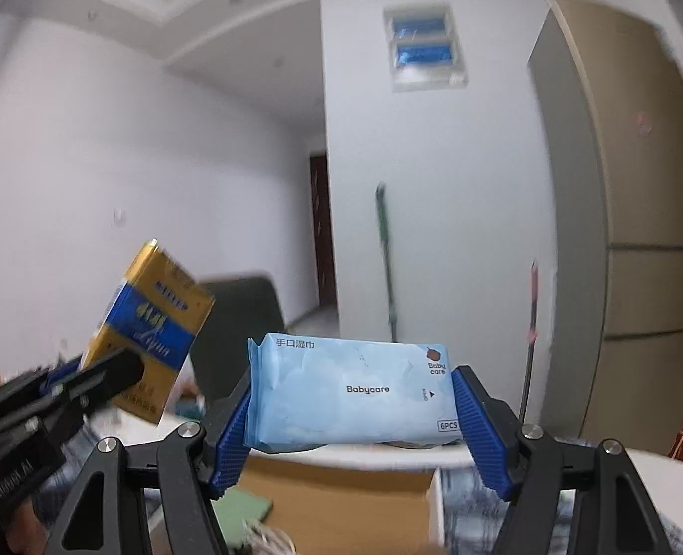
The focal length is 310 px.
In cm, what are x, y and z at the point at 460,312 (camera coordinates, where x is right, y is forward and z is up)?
(49.5, 120.6, -14.6)

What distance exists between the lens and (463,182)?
1130 millimetres

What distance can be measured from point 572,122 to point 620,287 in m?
0.54

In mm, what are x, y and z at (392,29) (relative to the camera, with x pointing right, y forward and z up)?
(219, 1085, 1187)

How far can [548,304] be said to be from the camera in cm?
107.5

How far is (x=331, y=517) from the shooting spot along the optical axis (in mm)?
232

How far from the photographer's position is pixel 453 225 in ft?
3.84

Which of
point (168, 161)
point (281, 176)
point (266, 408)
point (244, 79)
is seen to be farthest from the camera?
point (281, 176)

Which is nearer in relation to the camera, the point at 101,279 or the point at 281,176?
the point at 101,279

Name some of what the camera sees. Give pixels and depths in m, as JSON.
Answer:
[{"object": "blue wipes packet", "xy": [354, 394], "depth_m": 0.093}, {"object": "open cardboard box", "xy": [359, 519], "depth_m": 0.227}]

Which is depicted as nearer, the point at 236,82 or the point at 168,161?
the point at 168,161

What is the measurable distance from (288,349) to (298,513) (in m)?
0.25

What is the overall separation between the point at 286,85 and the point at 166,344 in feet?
9.73

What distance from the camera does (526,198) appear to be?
1.05 meters

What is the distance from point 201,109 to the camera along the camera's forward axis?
207.5cm

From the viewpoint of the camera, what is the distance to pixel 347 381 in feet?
0.31

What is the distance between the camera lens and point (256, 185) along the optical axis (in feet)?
9.72

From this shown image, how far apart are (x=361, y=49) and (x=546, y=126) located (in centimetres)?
90.4
